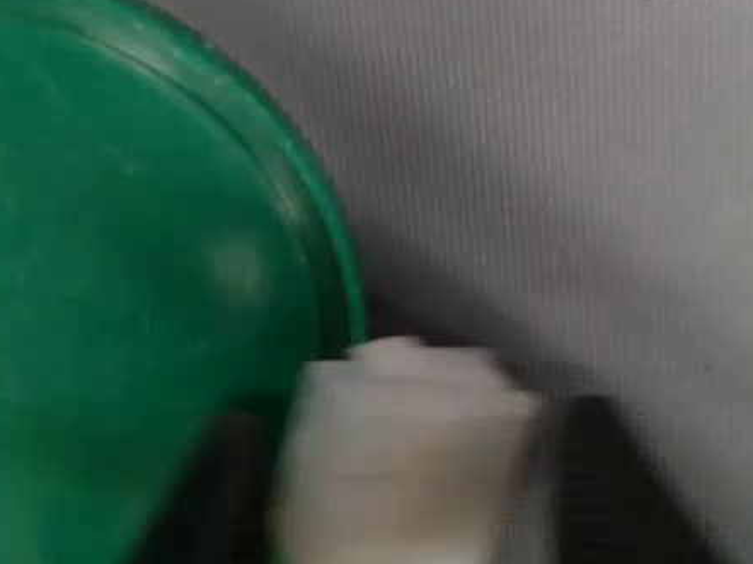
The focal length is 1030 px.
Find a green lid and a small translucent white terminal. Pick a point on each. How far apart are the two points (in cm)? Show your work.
Green lid: pixel (86, 249), depth ~ 12.7 cm
Small translucent white terminal: pixel (408, 440), depth ~ 11.3 cm
Difference in the image plane ~ 4.4 cm
Depth difference = 12.7 - 11.3 = 1.4 cm
Total distance = sqrt(difference in the image plane**2 + depth difference**2) = sqrt(4.4**2 + 1.4**2) = 4.6 cm
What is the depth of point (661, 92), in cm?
11.7
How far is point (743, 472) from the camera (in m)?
0.132
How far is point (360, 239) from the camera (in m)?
0.126
